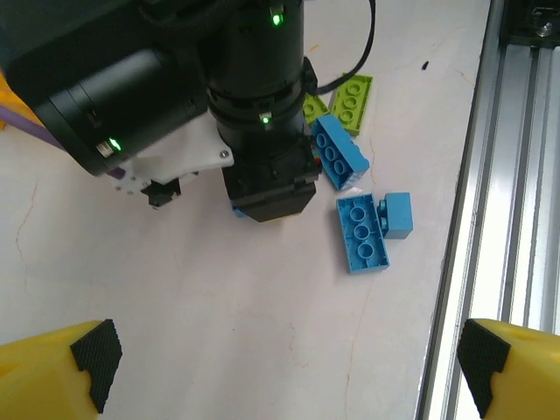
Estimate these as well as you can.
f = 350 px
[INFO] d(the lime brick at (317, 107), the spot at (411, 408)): 28 cm.
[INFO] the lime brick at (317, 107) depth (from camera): 35 cm.
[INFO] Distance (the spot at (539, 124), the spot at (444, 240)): 15 cm.
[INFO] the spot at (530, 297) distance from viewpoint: 27 cm.
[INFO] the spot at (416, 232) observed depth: 30 cm.
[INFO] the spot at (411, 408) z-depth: 26 cm.
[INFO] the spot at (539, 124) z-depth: 32 cm.
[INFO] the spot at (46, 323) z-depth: 32 cm.
